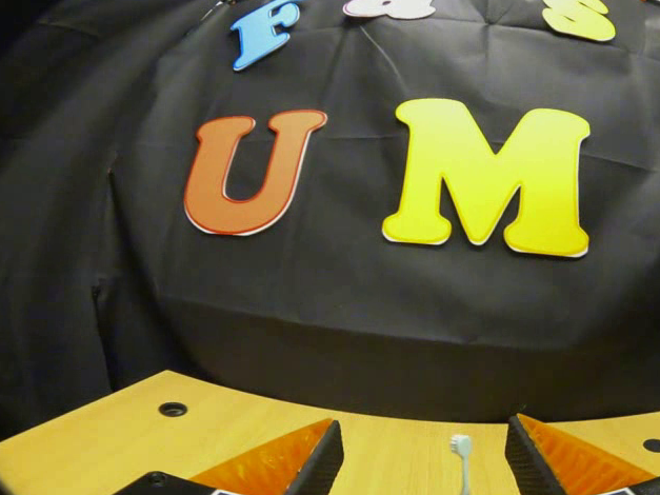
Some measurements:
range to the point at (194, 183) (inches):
24.7
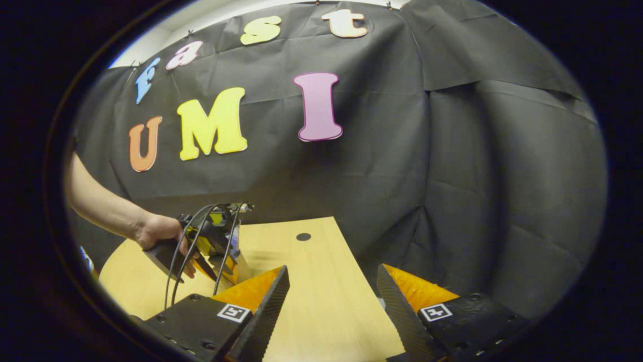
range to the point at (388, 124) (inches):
25.6
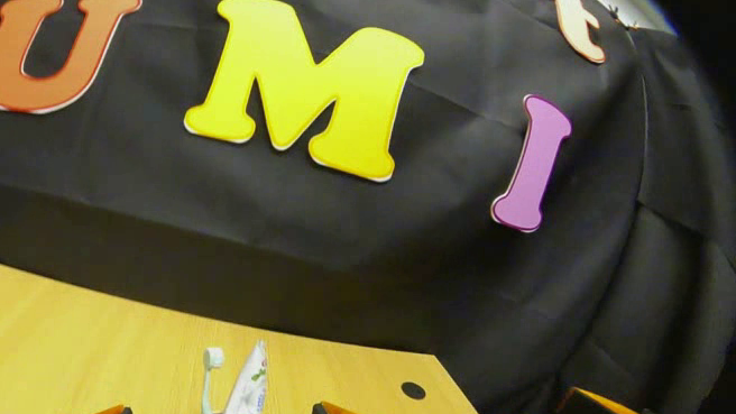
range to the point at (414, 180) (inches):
23.5
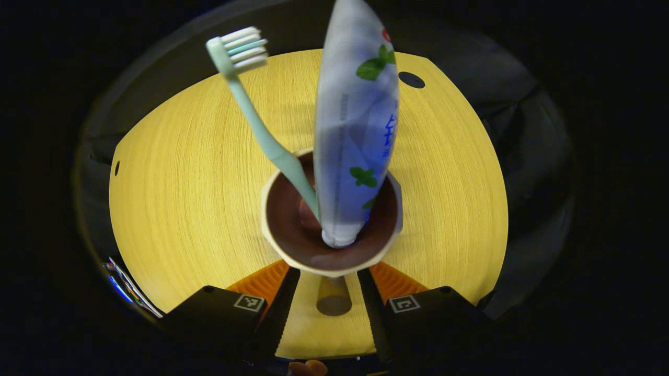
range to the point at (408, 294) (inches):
2.9
